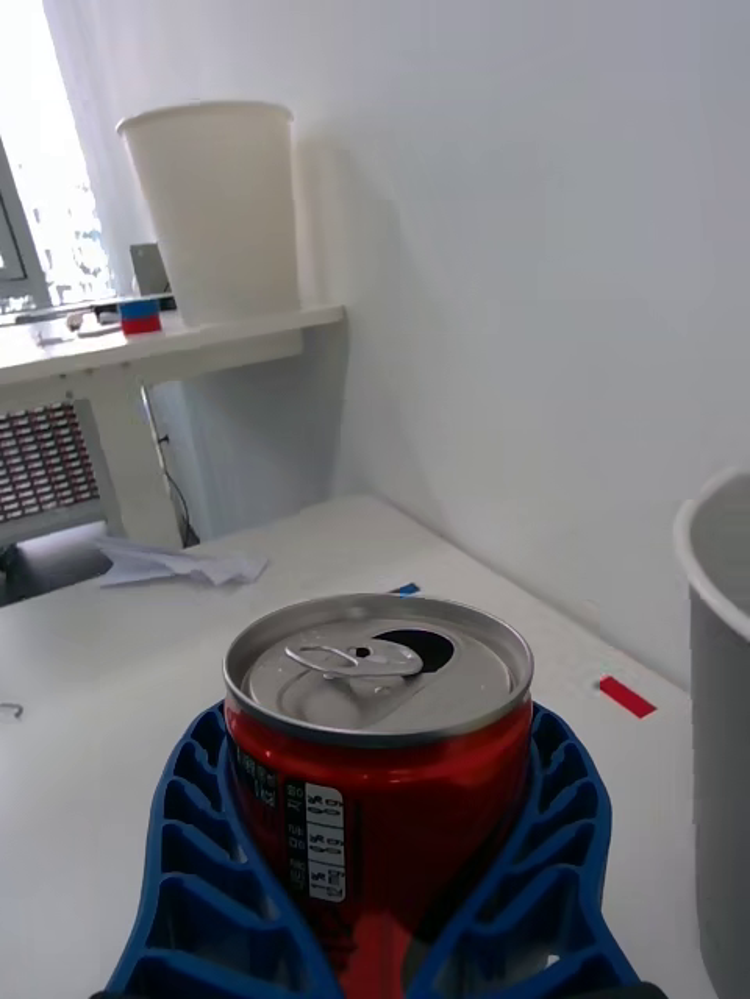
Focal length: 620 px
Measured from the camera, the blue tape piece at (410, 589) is 25.7 inches away.
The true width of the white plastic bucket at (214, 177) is 6.8 inches.
